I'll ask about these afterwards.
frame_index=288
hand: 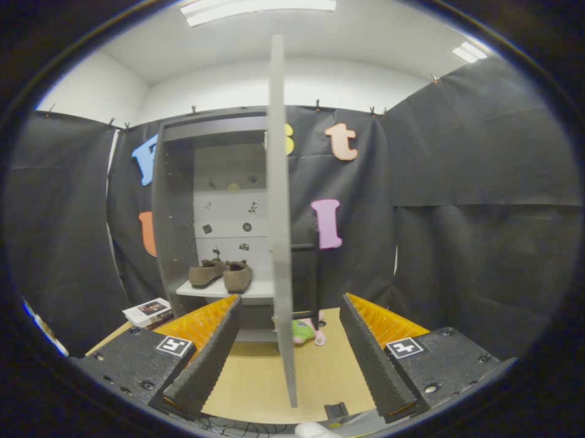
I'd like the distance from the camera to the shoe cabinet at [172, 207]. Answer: 0.610 m.
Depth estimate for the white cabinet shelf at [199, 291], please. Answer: 0.559 m.
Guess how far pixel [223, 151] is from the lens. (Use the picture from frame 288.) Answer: 0.783 m.
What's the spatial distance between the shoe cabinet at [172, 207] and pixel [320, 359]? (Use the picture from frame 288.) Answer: 0.861 m.
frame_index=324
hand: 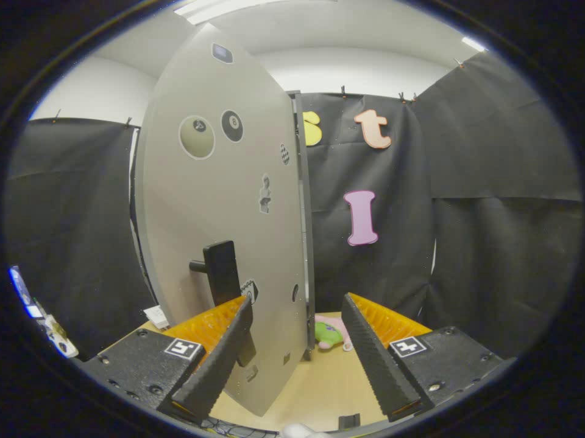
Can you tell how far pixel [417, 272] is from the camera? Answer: 0.933 m.
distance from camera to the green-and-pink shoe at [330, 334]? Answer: 0.591 m.
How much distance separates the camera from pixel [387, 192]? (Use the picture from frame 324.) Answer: 0.926 m.
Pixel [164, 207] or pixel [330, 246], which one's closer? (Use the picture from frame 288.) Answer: Pixel [164, 207].
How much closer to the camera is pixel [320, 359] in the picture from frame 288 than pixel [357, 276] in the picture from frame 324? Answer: 0.454 m.
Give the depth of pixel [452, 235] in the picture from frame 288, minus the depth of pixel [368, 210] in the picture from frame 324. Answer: -0.283 m.
